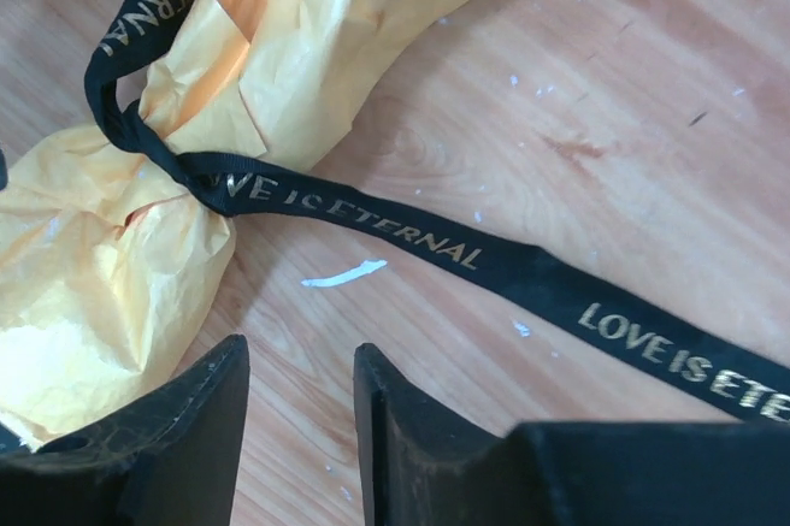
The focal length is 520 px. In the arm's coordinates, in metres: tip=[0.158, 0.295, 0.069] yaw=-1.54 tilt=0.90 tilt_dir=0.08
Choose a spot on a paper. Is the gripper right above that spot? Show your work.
Paper: pixel (53, 315)
Going straight down, the gripper lands at: (314, 334)
Error right in the picture ~ -0.084 m
Error up in the picture ~ 0.009 m
Picture right, in the arm's axes = (cos(yaw), sin(yaw)) = (cos(-1.54), sin(-1.54)) = (0.031, -1.000)
Picture up, in the arm's axes = (-sin(yaw), cos(yaw)) = (1.000, 0.031)
Move = error right * picture right + error up * picture up = -0.084 * (0.031, -1.000) + 0.009 * (1.000, 0.031) = (0.006, 0.084) m
Target = tip + move = (0.158, 0.295) + (0.006, 0.084) = (0.164, 0.379) m
Distance to move = sqrt(0.006**2 + 0.084**2) = 0.084 m
Lined up (within 0.02 m)? 0.084 >= 0.02, so no
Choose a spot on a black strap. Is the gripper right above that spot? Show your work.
Black strap: pixel (241, 185)
Going straight down, the gripper lands at: (314, 334)
Error right in the picture ~ -0.018 m
Error up in the picture ~ 0.048 m
Picture right, in the arm's axes = (cos(yaw), sin(yaw)) = (cos(-1.54), sin(-1.54)) = (0.031, -1.000)
Picture up, in the arm's axes = (-sin(yaw), cos(yaw)) = (1.000, 0.031)
Move = error right * picture right + error up * picture up = -0.018 * (0.031, -1.000) + 0.048 * (1.000, 0.031) = (0.047, 0.019) m
Target = tip + move = (0.158, 0.295) + (0.047, 0.019) = (0.205, 0.314) m
Distance to move = sqrt(0.047**2 + 0.019**2) = 0.051 m
Lined up (within 0.02 m)? 0.051 >= 0.02, so no
